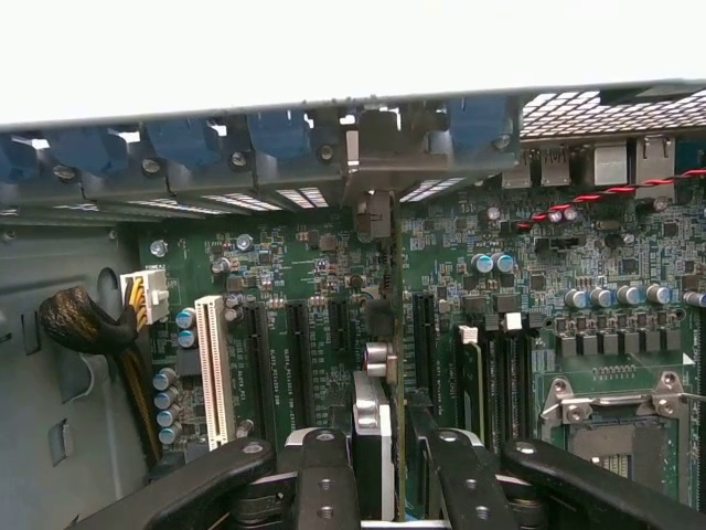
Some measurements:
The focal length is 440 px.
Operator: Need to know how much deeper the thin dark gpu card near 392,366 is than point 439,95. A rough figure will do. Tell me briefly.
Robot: Close to 9 cm.
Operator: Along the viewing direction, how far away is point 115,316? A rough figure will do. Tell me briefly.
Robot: 20 cm, roughly.
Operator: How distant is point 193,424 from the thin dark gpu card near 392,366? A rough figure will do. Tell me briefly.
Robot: ~12 cm
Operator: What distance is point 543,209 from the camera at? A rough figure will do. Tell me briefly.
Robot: Depth: 21 cm.
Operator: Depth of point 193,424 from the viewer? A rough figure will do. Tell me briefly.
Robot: That's 22 cm.
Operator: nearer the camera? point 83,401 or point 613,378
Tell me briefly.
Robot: Point 83,401 is in front.
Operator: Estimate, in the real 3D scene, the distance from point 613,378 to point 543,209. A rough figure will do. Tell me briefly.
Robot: I get 9 cm.
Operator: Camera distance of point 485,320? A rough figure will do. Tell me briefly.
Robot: Maybe 20 cm.
